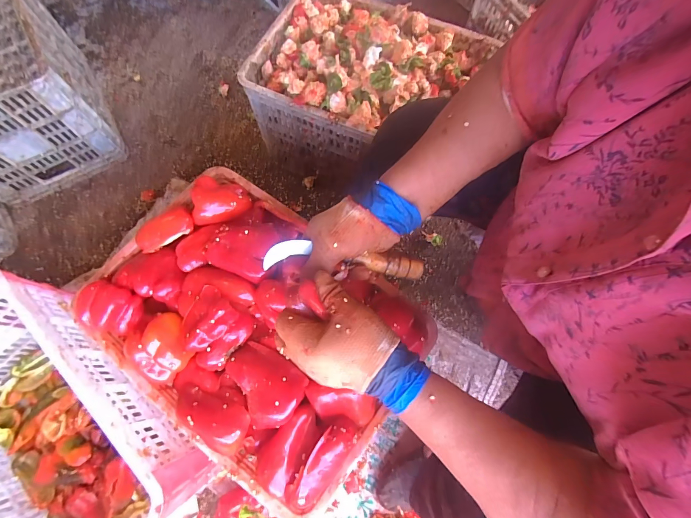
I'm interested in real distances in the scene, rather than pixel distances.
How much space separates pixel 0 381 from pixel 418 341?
3.016 ft

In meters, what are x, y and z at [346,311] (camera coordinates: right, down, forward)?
(0.001, 0.049, 0.300)

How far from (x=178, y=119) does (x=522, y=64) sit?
1.02 m

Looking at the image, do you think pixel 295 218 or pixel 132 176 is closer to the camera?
pixel 295 218

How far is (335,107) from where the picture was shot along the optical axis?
2.146ft

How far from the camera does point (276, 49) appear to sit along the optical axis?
2.483ft

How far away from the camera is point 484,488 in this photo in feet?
0.86

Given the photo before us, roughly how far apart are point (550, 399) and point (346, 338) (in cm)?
27.6

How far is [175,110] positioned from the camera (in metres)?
1.01

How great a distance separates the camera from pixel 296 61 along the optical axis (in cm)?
70.2

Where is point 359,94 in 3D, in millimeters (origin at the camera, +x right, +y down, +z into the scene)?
(29, -335, 662)

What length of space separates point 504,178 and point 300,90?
45.1cm

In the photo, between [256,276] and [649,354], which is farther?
[256,276]

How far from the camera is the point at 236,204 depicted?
21.96 inches

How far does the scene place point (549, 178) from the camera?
26.3cm

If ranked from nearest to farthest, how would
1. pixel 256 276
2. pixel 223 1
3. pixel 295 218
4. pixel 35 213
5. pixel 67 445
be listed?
pixel 256 276 → pixel 295 218 → pixel 67 445 → pixel 35 213 → pixel 223 1

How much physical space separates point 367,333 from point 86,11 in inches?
60.85

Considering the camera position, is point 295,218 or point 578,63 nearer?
point 578,63

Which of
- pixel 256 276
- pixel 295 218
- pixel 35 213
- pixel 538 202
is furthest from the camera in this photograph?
pixel 35 213

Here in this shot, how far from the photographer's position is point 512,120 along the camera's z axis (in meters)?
0.33

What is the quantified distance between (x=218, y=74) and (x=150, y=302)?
2.757ft

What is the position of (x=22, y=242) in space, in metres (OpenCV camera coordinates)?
(-0.855, -0.044, 0.860)

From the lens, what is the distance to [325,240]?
33.8 centimetres
